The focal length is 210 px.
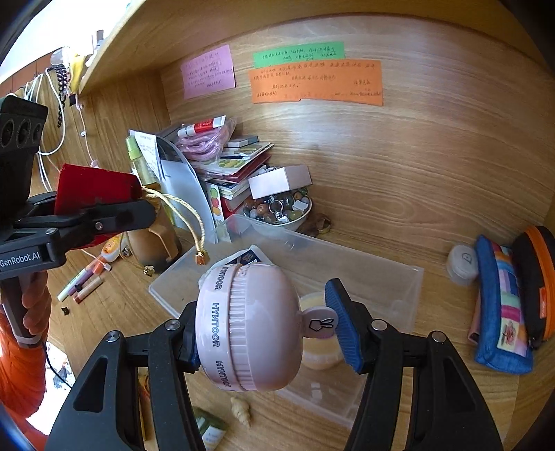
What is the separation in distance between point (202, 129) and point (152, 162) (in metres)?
0.10

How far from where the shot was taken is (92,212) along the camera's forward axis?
0.290 ft

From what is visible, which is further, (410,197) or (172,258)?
(172,258)

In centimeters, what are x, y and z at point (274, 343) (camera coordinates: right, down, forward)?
(0.0, 3.9, 6.7)

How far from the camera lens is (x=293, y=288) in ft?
0.28

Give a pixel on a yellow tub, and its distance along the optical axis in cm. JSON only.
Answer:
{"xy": [317, 350], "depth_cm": 15.0}

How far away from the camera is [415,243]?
0.30 metres

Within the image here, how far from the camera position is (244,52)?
256mm

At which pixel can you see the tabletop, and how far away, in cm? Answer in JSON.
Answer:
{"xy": [435, 306], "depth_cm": 21.3}

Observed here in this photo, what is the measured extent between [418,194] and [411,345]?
10.57 inches

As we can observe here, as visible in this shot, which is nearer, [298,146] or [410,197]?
[410,197]

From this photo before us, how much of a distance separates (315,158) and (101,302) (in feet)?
1.50

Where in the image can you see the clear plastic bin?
(399, 278)

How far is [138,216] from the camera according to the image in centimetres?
11.6

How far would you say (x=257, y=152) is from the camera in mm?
318

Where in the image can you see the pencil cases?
(503, 305)

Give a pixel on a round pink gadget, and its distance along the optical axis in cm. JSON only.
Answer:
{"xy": [248, 324], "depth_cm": 6.8}

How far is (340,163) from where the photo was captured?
30.6 cm

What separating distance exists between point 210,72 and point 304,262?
0.38 m

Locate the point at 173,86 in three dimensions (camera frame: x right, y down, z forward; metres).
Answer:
(-0.230, -0.331, 0.369)

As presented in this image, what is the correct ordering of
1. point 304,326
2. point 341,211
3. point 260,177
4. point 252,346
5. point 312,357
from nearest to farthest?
point 252,346
point 304,326
point 312,357
point 260,177
point 341,211

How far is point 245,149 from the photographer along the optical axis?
320mm
